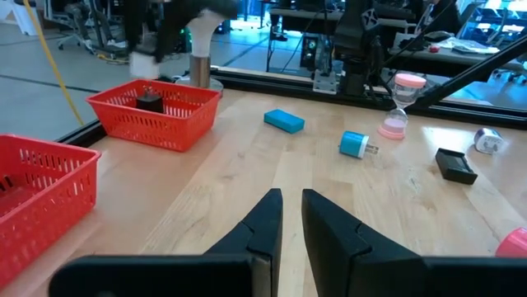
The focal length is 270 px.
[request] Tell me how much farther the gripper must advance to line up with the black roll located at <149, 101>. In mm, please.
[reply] Approximately 300 millimetres.
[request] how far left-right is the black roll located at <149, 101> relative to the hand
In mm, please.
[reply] 184 millimetres to the left.
